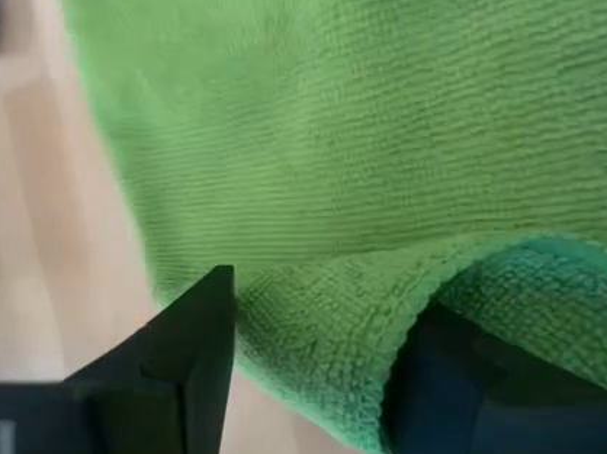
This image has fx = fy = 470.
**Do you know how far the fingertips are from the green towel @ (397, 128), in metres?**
0.045

